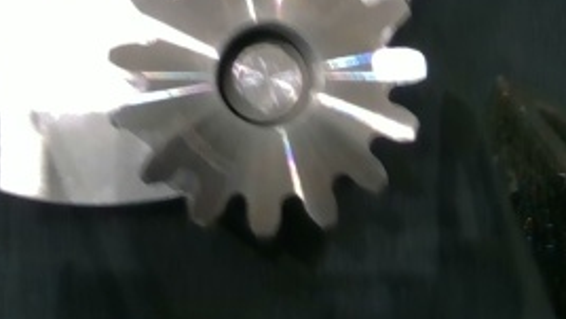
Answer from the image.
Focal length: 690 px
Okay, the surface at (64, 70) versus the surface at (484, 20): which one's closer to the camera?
surface at (64, 70)
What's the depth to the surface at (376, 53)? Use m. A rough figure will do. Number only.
0.11
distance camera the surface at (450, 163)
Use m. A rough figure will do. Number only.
0.16
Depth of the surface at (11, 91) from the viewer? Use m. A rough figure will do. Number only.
0.13
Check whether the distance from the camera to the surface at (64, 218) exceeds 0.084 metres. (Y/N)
Y
